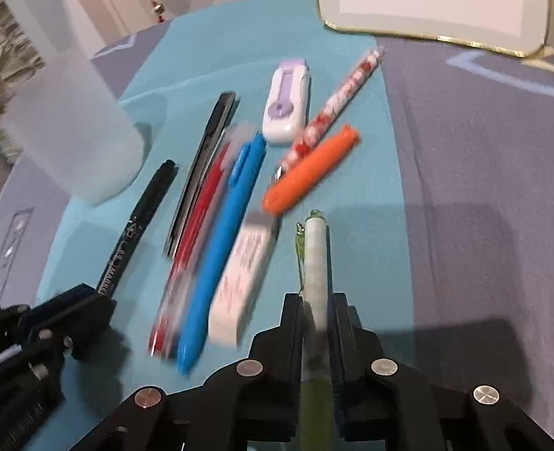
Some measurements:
Prompt: What's the distance to the printed sleeve at <244, 276> from the camera position?
Response: 14.9 centimetres or so.

Prompt: Give the depth of the slim black pen at <202, 167> relative to the camera.
Response: It's 19.9 centimetres away.

Prompt: Looking at this photo, what's the depth of the blue retractable pen at <221, 247>?
Response: Maybe 16.5 centimetres.

Prompt: Need depth of the white-and-lilac correction tape at <286, 101> from the camera.
Response: Its depth is about 19.1 centimetres.

Prompt: Estimate depth: the spot at pixel <223, 388>.
Response: It's about 7.3 centimetres away.

